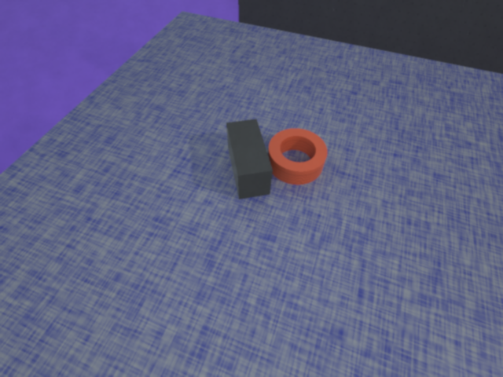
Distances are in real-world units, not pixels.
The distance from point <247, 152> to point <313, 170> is 5.7cm.
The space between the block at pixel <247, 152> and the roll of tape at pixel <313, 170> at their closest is 0.5cm.
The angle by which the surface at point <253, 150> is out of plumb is 90 deg.
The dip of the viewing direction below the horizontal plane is 55 deg.
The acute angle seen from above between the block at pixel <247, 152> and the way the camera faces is 12 deg.
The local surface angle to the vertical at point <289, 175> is 0 deg.
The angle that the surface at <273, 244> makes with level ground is 0 deg.
